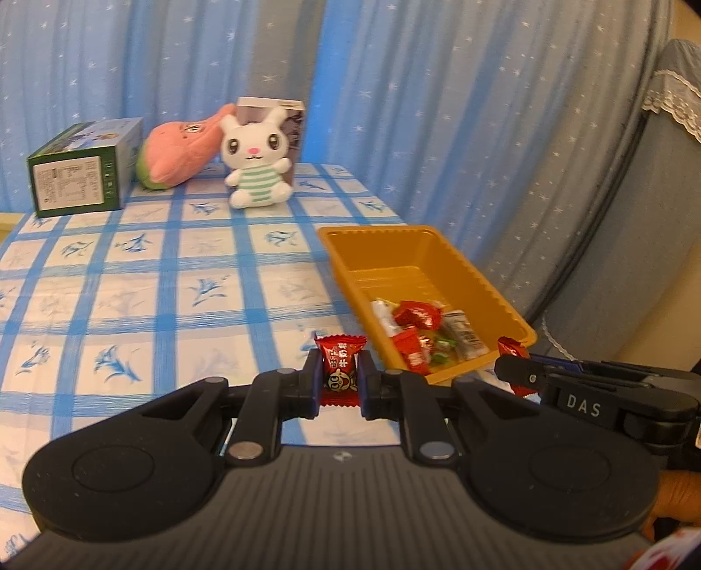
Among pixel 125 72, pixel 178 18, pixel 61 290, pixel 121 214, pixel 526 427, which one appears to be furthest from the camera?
pixel 125 72

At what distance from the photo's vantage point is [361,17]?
0.652 meters

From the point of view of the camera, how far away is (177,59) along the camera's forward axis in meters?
0.632

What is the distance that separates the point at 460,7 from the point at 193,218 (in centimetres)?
84.8

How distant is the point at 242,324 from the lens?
380 millimetres

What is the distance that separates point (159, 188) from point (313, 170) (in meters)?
0.396

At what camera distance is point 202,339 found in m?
0.347

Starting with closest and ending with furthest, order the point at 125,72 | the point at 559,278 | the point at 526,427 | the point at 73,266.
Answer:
1. the point at 526,427
2. the point at 73,266
3. the point at 125,72
4. the point at 559,278

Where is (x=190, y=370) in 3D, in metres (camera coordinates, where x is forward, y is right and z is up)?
(0.312, -0.161, -0.099)

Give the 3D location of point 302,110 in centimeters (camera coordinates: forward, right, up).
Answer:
(58.8, -7.9, 33.0)

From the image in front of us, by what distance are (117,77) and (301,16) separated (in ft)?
1.718

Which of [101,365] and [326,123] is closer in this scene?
[101,365]

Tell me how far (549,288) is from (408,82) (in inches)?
39.93

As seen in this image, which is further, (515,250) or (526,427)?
(515,250)

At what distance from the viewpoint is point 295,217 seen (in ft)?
1.965

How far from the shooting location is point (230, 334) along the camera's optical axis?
0.364m

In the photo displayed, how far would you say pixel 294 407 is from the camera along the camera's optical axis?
3.63 inches

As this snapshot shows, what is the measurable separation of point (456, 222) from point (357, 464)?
1131 mm

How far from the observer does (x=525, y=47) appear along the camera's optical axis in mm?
698

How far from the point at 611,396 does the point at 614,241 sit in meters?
1.127

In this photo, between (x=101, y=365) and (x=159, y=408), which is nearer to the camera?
(x=159, y=408)

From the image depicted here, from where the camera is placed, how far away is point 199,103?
0.746 meters

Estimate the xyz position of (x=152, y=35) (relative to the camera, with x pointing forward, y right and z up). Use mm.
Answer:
(579, -504, 642)
